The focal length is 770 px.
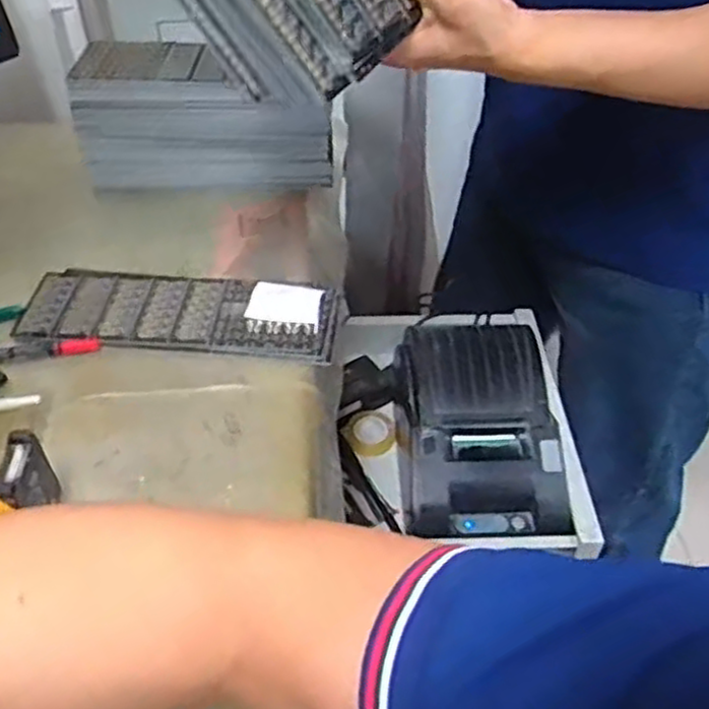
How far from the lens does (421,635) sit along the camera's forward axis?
24.5cm

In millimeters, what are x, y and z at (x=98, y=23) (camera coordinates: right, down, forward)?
(-340, -438, 1002)

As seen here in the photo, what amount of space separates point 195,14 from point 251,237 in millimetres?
277

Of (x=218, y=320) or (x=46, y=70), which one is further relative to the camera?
(x=46, y=70)

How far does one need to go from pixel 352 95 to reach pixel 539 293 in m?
0.491

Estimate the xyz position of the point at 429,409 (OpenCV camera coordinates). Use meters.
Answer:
(0.066, 0.049, 0.680)

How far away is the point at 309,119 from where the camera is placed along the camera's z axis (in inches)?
26.31

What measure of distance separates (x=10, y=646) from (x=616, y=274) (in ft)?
1.943

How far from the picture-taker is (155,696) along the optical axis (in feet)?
0.891

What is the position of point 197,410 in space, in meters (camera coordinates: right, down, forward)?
(-0.109, 0.039, 0.535)

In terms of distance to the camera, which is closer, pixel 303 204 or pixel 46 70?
pixel 303 204

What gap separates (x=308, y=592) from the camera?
27.2 centimetres

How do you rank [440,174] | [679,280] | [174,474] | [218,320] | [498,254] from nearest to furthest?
[174,474]
[218,320]
[679,280]
[498,254]
[440,174]

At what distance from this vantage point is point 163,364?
55.9 centimetres

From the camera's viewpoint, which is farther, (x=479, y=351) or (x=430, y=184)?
(x=430, y=184)

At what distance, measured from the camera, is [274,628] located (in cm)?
27.0

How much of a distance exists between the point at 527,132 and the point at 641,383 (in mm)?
262

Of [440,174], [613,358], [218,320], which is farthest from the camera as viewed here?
[440,174]

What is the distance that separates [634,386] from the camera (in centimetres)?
74.5

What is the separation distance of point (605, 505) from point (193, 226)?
55.9 cm

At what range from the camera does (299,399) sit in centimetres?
54.6

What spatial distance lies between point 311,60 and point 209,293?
0.240 m

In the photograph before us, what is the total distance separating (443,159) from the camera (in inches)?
47.48
